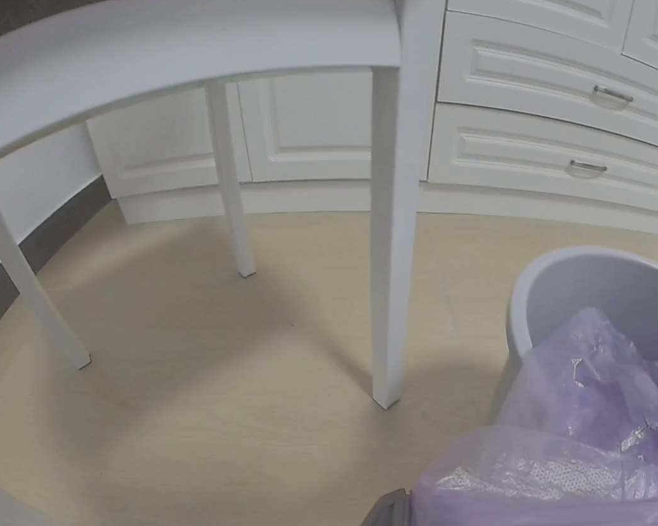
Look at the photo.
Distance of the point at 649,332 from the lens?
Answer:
19.5 cm
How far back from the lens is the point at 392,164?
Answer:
21.2 cm
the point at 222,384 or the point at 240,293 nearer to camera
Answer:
the point at 222,384
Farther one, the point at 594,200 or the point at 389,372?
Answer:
the point at 594,200
